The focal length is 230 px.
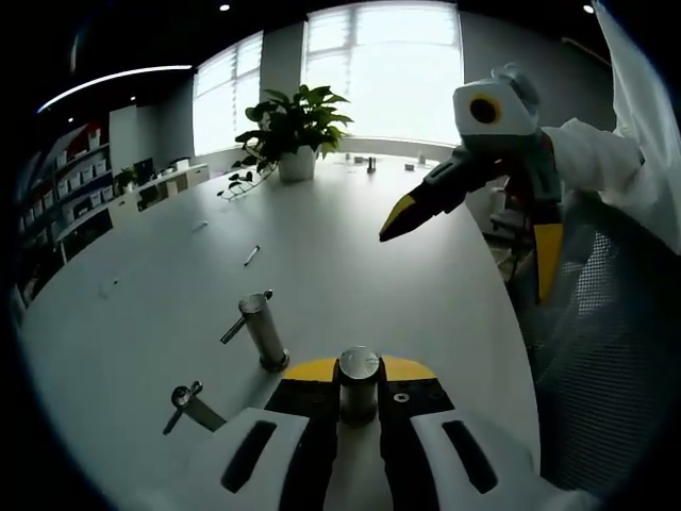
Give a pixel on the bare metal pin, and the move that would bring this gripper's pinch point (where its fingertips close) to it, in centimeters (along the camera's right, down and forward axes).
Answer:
[359,375], offset (-0.1, -0.5, -2.0)

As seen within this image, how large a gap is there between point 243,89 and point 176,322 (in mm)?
3456

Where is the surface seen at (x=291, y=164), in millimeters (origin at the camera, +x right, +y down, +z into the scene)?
(-217, -326, 698)

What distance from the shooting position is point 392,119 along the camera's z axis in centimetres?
193.8

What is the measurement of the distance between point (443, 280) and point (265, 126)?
28.89 inches

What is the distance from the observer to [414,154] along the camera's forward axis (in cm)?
203.8

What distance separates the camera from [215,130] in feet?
8.647

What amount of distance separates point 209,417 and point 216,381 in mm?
66

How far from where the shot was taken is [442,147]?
1910 mm

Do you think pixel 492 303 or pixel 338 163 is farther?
pixel 338 163

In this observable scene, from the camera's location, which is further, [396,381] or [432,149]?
[432,149]

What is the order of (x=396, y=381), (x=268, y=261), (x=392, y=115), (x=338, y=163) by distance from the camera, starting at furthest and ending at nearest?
(x=392, y=115), (x=338, y=163), (x=268, y=261), (x=396, y=381)

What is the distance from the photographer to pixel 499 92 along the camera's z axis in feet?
0.359

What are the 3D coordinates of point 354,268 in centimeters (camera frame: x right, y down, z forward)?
(0.0, 1.1, 28.6)

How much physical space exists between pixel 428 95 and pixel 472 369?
2366mm

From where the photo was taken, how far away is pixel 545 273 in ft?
0.295

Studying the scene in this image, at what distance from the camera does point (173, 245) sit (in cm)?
34.0

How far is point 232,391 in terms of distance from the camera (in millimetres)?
135
